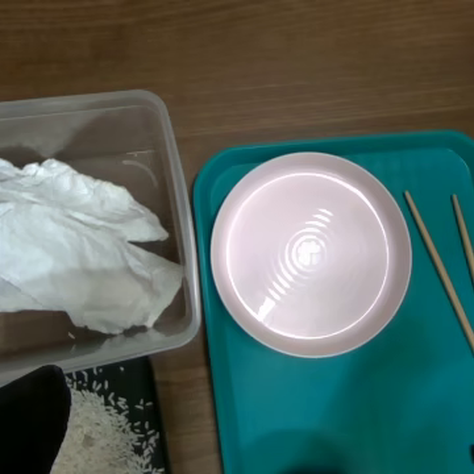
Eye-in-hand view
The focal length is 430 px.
Give the straight-line distance between the plate located at x=310, y=250 and the tool tip. No need to be exact. 31 centimetres
Give the straight-line distance between the thin wooden chopstick located at x=419, y=221 and the tool tip. No need to be exact. 37 centimetres
